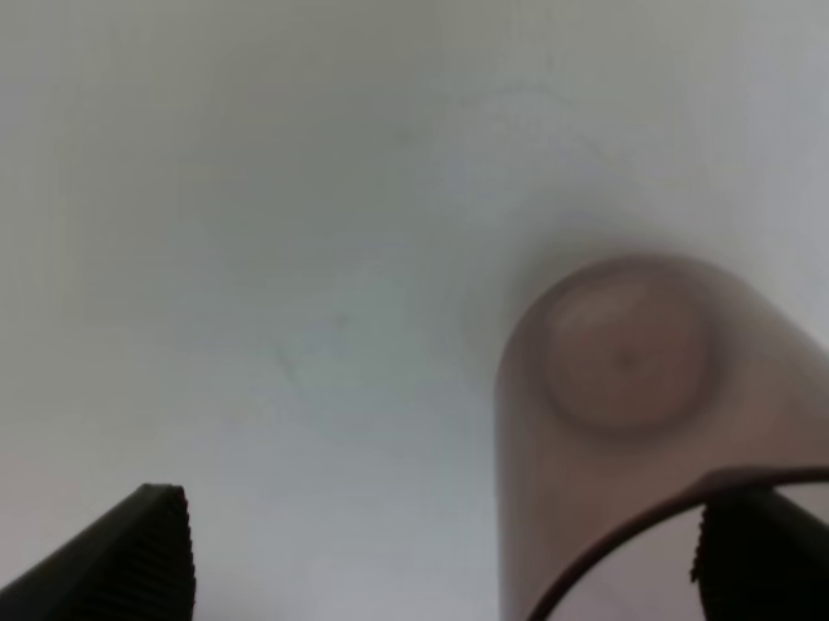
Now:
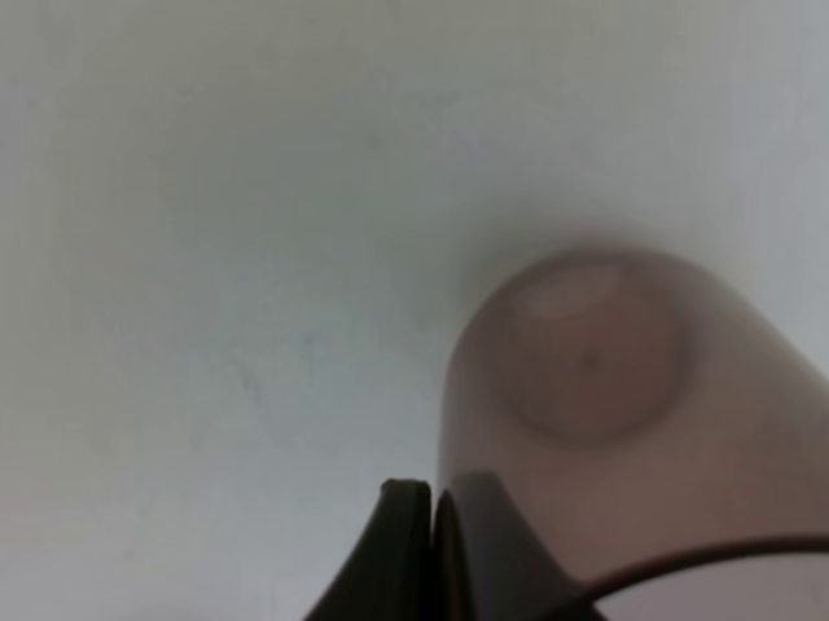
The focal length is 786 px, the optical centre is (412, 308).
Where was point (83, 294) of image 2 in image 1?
[136, 279]
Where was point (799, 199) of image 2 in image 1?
[795, 196]
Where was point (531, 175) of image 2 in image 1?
[549, 172]
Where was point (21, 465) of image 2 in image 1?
[70, 441]
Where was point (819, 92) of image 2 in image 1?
[812, 98]
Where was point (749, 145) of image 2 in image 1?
[748, 146]
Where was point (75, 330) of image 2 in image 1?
[127, 313]
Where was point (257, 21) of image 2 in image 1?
[303, 30]
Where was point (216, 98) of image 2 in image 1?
[264, 100]
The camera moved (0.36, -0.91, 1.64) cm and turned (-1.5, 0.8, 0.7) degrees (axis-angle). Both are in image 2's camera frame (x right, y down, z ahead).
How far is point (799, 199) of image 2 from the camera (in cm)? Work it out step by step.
Match in image 1: (795, 196)
Lens distortion: small
Corrected for the turn = (795, 196) rotated by (1.5, -0.8, -0.7) degrees = (782, 171)
Shift in y = 171 - 199 = -28 px
Pixels from centre = 171 - 308 = -137 px
Depth = (focal length * move down - pixels from centre * move ahead) / shift = (786 * (-0.91) - (-137) * 1.64) / (-28) = (-715.26 - (-224.68)) / (-28) = -490.58 / (-28) = 17.5 cm
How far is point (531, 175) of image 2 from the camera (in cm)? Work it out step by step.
Match in image 1: (549, 172)
Lens distortion: small
Corrected for the turn = (549, 172) rotated by (1.5, -0.8, -0.7) degrees = (537, 149)
Shift in y = 149 - 175 = -26 px
Pixels from centre = 149 - 308 = -159 px
Depth = (focal length * move down - pixels from centre * move ahead) / shift = (786 * (-0.91) - (-159) * 1.64) / (-26) = (-715.26 - (-260.76)) / (-26) = -454.5 / (-26) = 17.5 cm
